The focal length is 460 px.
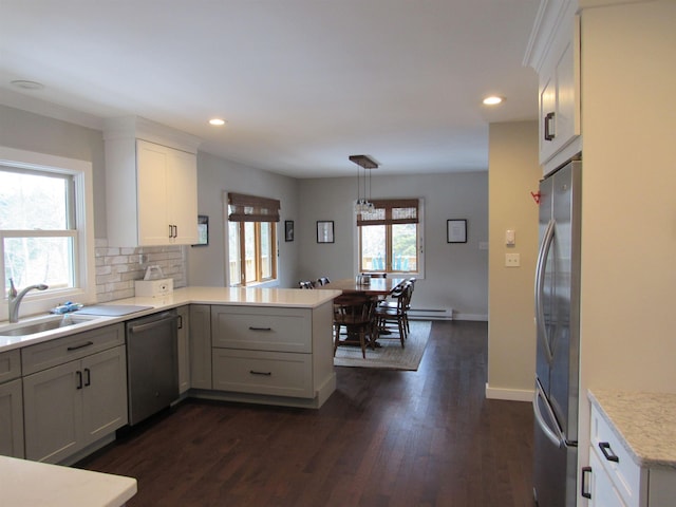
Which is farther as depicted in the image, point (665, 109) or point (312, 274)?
point (312, 274)

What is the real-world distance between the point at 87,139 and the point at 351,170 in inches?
161

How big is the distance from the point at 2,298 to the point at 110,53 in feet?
5.78

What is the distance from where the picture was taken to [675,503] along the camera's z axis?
119 centimetres

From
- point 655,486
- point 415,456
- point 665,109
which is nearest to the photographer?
point 655,486

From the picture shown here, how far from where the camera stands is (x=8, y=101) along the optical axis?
3.00m

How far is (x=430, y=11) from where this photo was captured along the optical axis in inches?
77.3

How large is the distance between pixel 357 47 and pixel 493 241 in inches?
86.5

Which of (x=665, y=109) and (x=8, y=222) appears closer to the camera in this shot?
(x=665, y=109)

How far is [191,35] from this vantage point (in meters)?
2.18

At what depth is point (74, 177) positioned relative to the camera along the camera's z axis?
11.8ft

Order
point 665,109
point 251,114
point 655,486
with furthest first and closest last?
1. point 251,114
2. point 665,109
3. point 655,486

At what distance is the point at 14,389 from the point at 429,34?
2757 mm

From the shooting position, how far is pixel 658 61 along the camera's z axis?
62.7 inches

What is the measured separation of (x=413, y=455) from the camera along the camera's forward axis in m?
2.95

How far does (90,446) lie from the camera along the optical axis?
298 centimetres

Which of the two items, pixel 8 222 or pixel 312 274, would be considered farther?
pixel 312 274

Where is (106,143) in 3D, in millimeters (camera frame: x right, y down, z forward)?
(-1895, -902, 3775)

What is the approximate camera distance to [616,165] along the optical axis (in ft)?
5.32

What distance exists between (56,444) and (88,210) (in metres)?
1.75

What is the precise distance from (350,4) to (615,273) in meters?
1.46

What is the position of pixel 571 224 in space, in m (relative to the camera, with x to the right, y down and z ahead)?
(0.85, -0.11, 1.68)

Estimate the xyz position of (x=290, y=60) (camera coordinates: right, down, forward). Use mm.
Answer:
(-255, -1046, 2508)
